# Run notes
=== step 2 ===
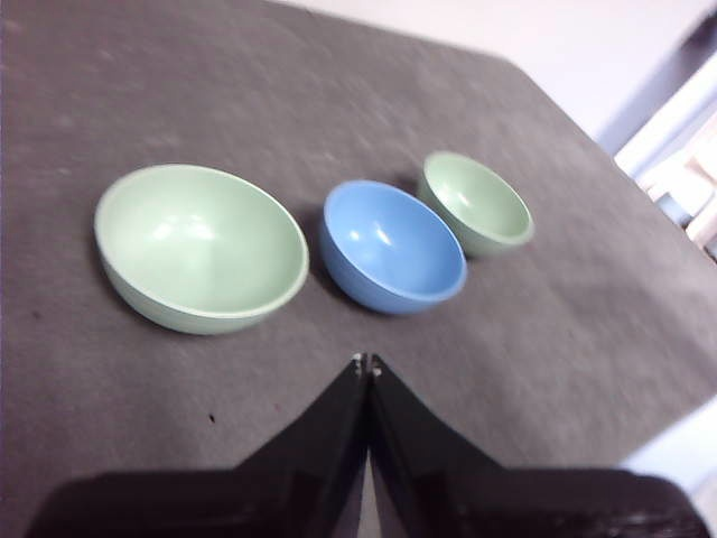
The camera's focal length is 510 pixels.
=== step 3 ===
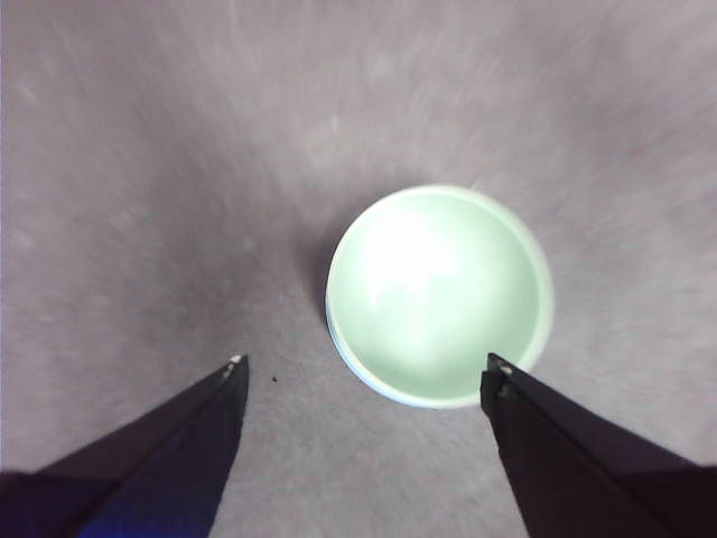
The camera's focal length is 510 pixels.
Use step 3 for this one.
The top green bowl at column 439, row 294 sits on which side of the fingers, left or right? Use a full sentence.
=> To grasp the top green bowl at column 439, row 294, the jaws have to slide right.
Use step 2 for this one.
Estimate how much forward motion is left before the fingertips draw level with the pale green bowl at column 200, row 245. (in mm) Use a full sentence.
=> The axial distance from the jaws to the pale green bowl at column 200, row 245 is 268 mm.
